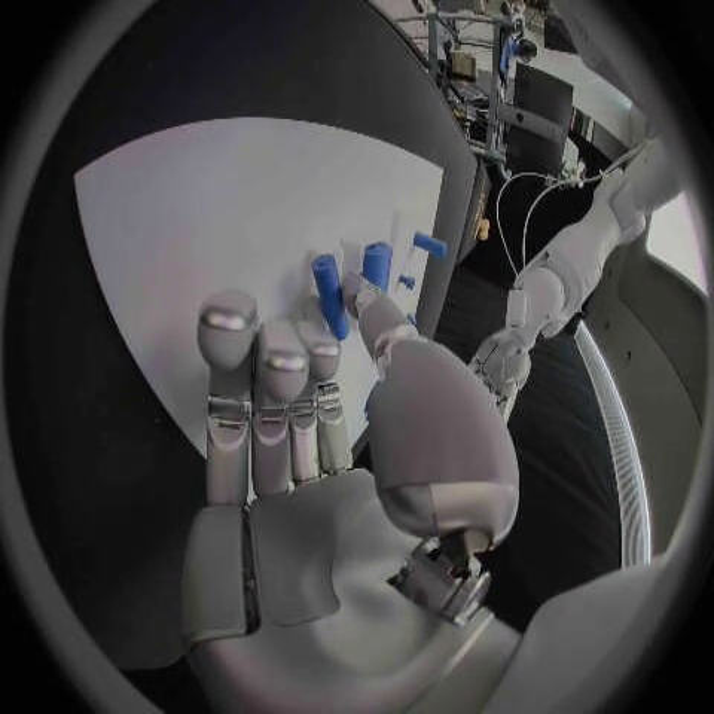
How far away does the cylinder @ (377, 265) sit from the point where this was shot? A rough figure will do. -> Somewhere near 14 cm.
Camera-to-surface at (386, 168) range? A rough figure will do. -> 15 cm, roughly.
Between the surface at (203, 378) and the surface at (356, 412), which is at greater depth? -> The farther one is the surface at (356, 412).
Work out how far the cylinder @ (377, 265) is from the surface at (436, 162). A rough figure will do. -> Approximately 22 cm.
How far is the surface at (188, 329) from where the picture was taken? A rough figure will do. -> About 8 cm from the camera.
Checking: how far is the surface at (192, 374) from my camera right now? A rough figure will do. -> It's about 9 cm away.
